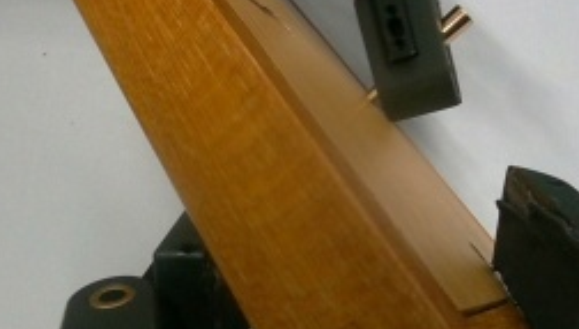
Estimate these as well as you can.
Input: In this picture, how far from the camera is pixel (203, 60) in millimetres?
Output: 68 mm
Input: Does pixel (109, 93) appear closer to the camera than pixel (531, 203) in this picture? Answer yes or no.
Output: no
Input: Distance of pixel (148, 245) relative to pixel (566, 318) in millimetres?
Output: 115 mm
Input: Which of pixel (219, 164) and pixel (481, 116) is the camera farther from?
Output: pixel (481, 116)
